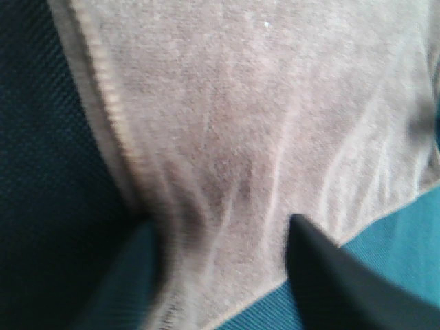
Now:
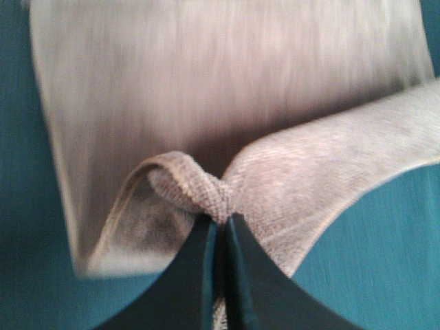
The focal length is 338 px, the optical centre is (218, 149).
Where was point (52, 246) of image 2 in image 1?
out of view
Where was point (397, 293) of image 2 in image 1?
[371, 251]
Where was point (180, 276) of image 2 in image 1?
on the gripper
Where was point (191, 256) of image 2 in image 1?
on the gripper
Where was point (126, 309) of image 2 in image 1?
on the gripper
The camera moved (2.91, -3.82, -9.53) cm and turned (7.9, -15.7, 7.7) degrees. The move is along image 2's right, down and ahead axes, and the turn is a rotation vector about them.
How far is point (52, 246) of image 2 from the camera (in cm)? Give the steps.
Match in image 1: out of view, so can't triangulate
Estimated depth ≈ 17.9 cm
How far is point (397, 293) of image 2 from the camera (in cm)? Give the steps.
Match in image 1: (371, 251)
Lens distortion: small
Without the rotation = (371, 251) rotated by (-7.9, 15.7, -7.7) degrees = (537, 297)
Parallax in x = 537 − 397 = 140 px
Pixels from centre = 537 − 218 = 319 px
Depth = (focal length × move right − pixels from centre × move ahead) / parallax = (338 × 2.91 − 319 × (-9.53)) / 140 = (983.58 − (-3040.07)) / 140 = 4023.65 / 140 = 28.7 cm
